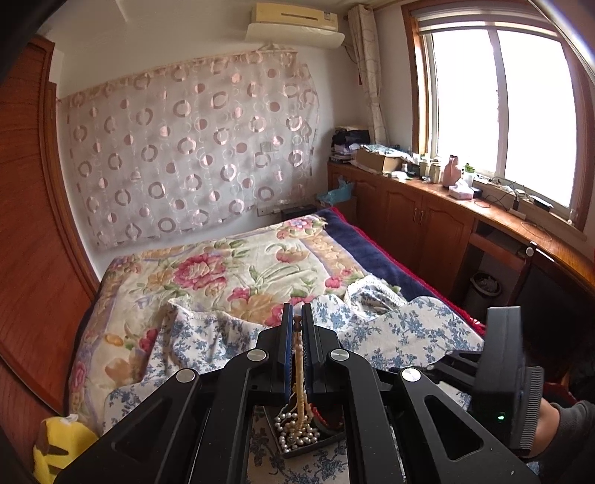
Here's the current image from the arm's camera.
Prompt: Is point [369, 328] nearer to the point the photo was taken from than point [315, 56]?
Response: Yep.

Prompt: For point [272, 206] and point [215, 346], which is farther from the camera?
Response: point [272, 206]

Prompt: depth from camera for point [410, 120]
Answer in centimetres.
Response: 157.7

Prompt: how far between point [215, 346] and point [272, 206]
Answer in centimetres.
Response: 162.0

